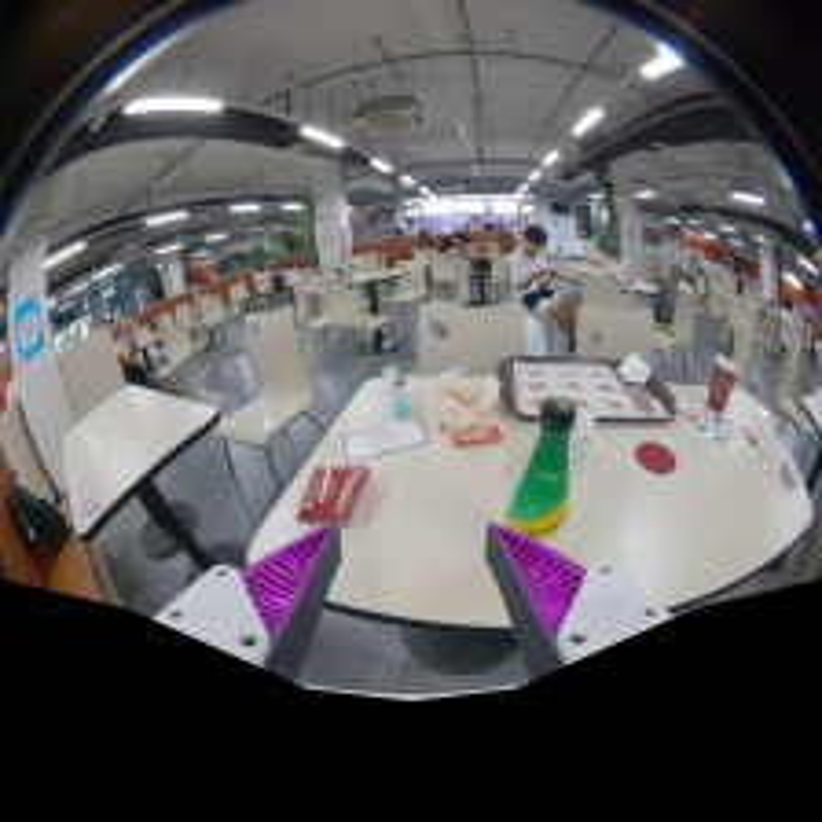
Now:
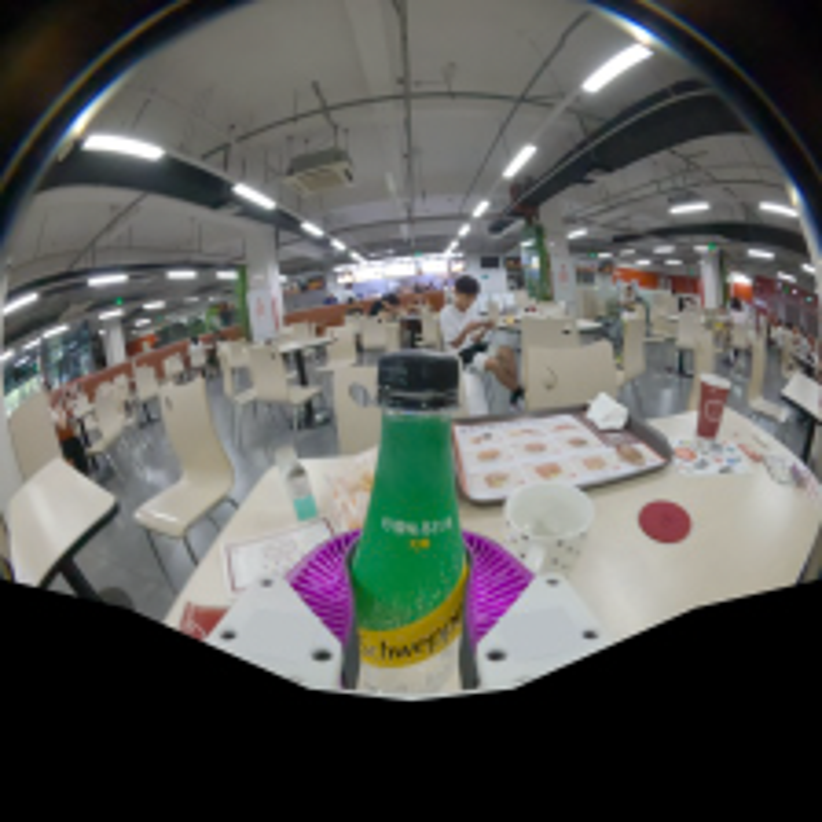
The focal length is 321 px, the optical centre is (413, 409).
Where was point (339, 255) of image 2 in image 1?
[408, 189]
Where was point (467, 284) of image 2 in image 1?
[536, 233]
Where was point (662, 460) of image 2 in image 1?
[667, 415]
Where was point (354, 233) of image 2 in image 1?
[423, 169]
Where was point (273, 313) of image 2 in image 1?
[341, 243]
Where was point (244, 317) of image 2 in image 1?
[310, 246]
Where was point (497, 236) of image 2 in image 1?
[567, 185]
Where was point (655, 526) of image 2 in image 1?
[646, 459]
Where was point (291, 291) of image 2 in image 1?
[359, 221]
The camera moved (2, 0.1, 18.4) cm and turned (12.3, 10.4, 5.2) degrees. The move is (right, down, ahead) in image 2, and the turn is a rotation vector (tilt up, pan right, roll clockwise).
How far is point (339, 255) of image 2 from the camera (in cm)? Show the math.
Same point in image 1: (408, 189)
Lens distortion: too large to triangulate
Estimated depth ~ 676.5 cm
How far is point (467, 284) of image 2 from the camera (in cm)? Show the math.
Same point in image 1: (536, 233)
Lens distortion: too large to triangulate
Estimated depth ~ 234.1 cm
